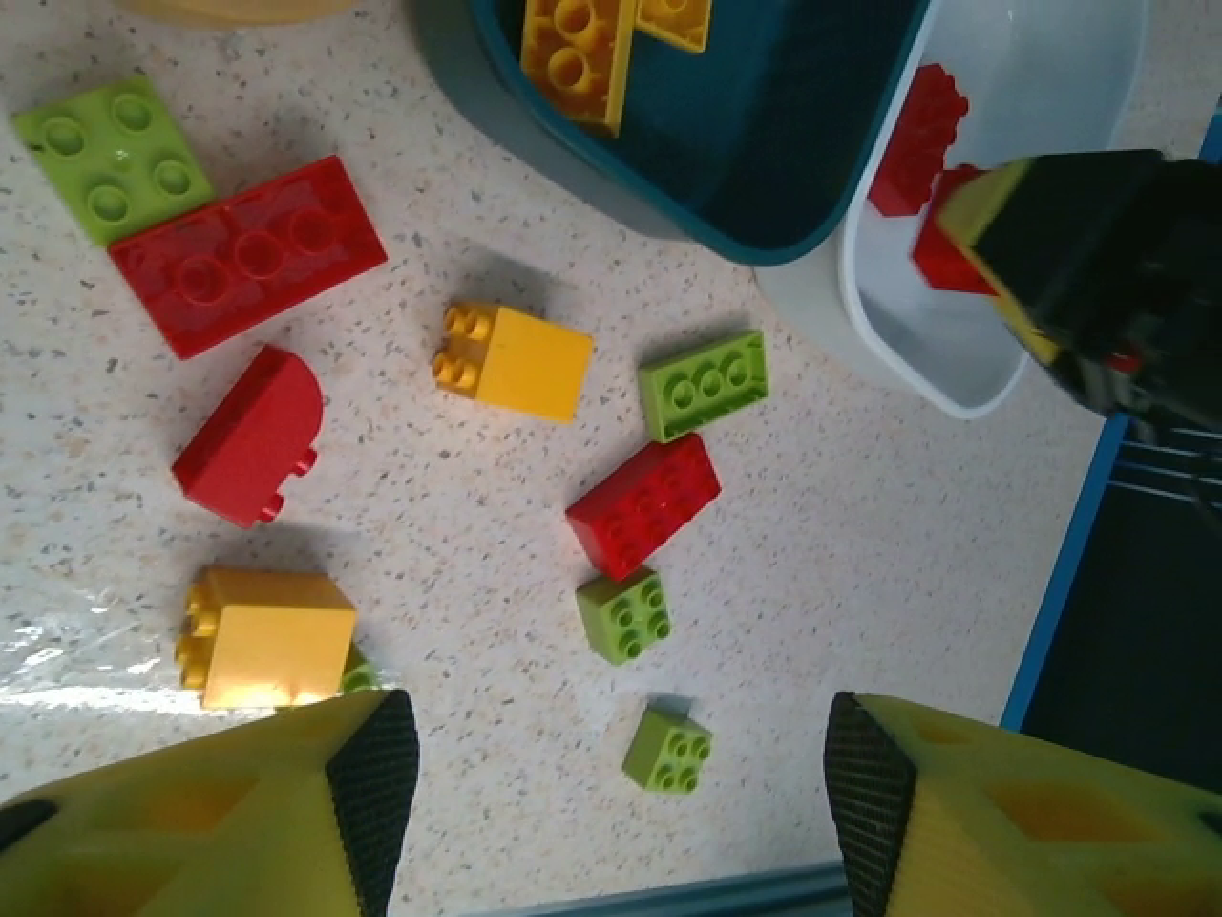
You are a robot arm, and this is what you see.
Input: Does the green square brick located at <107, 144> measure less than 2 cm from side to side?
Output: No.
